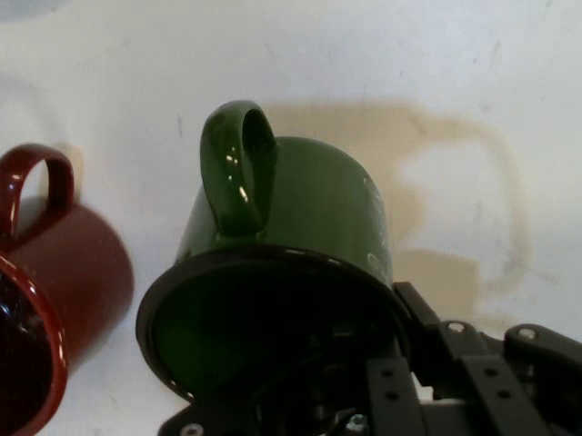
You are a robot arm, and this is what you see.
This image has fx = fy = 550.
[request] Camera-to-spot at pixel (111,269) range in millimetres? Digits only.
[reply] 276
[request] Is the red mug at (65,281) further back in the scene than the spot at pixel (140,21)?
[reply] no
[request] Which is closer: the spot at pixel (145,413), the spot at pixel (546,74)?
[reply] spot at pixel (546,74)
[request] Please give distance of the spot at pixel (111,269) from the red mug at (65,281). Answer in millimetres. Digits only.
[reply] 44
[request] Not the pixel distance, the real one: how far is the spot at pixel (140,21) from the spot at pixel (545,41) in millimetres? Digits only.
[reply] 191
